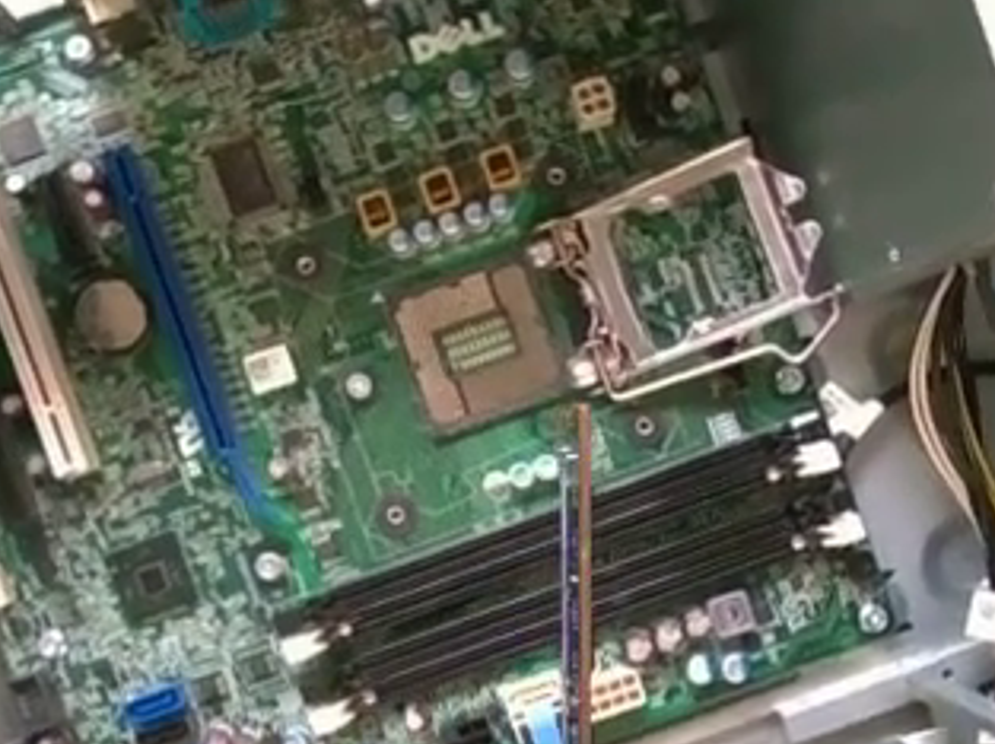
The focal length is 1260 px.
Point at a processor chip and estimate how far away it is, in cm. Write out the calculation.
Pixel: (478, 341)
Edges: (458, 281), (502, 414)
Apparent size = √((502 - 458)² + (414 - 281)²) = 140 px
True size ≈ 3.9 cm
Distance = focal length × true size / apparent size = 1260 × 3.9 / 140 = 35.1 cm
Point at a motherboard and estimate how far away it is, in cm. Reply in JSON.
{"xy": [246, 287], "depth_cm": 35.5}
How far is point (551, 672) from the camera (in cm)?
35.4
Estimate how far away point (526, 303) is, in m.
0.353
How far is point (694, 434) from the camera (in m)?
0.357
